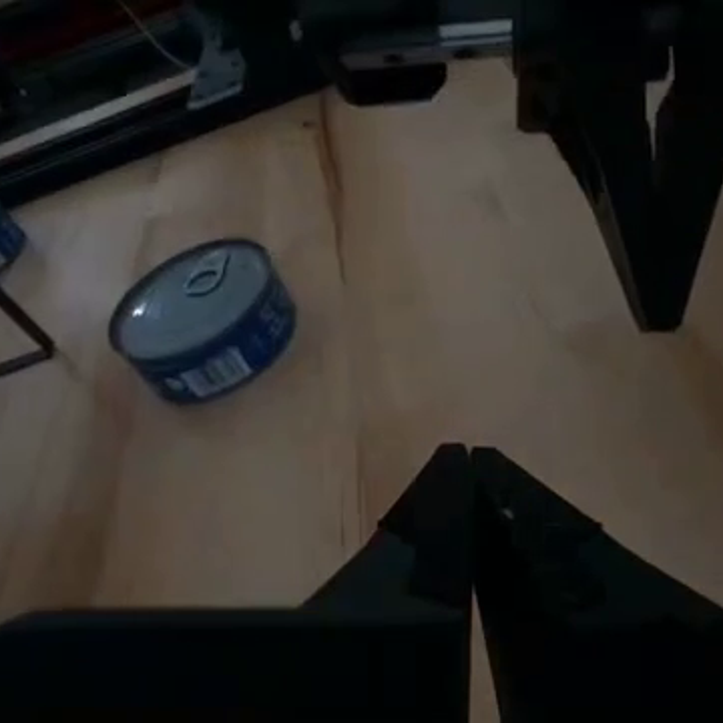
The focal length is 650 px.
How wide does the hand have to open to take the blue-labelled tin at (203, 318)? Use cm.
around 7.7 cm

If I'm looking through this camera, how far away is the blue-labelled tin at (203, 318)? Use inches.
around 11.8 in

